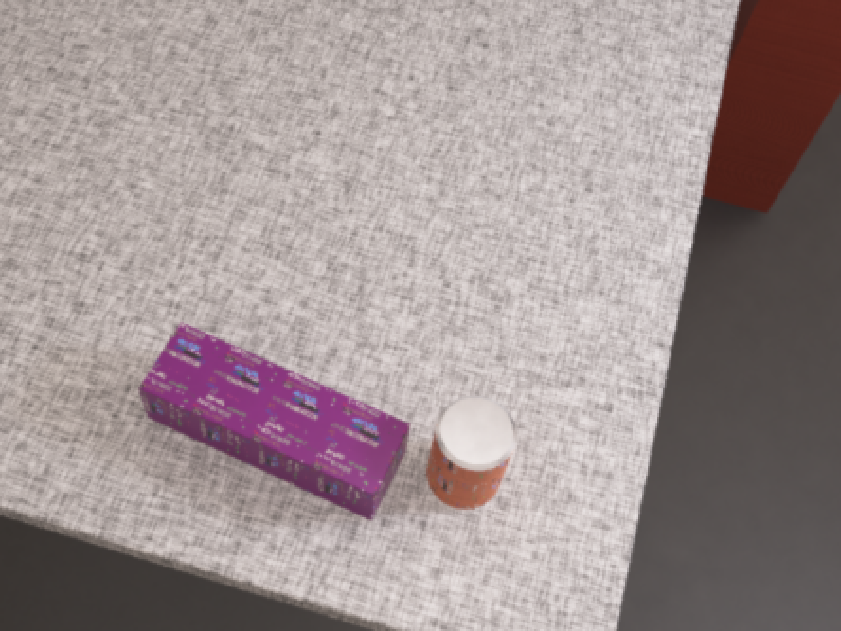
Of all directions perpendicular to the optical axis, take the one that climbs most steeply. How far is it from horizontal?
Approximately 30°
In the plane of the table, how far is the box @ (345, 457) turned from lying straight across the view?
Approximately 24°
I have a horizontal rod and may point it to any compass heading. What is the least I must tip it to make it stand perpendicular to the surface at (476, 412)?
Approximately 90°
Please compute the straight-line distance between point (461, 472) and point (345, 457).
Approximately 109 millimeters
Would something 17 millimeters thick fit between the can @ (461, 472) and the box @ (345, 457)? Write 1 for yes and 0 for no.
1
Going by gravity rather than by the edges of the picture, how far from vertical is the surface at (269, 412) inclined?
Approximately 90°
